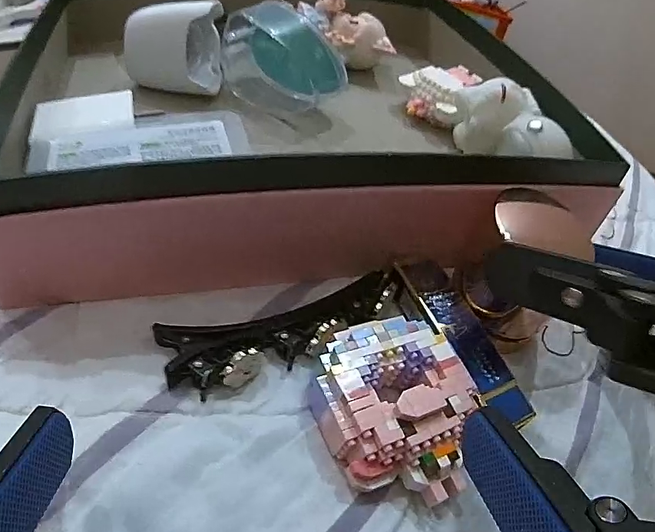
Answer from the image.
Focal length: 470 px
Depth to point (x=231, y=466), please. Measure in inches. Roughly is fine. Somewhere near 5 inches.
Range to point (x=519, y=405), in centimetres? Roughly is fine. 15 centimetres, roughly.
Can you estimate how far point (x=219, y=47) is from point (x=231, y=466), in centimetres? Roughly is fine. Roughly 22 centimetres.
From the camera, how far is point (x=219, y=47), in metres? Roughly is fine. 0.24 metres from the camera.
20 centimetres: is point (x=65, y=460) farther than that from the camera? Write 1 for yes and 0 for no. 0
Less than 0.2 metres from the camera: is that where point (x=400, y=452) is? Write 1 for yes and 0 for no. 1
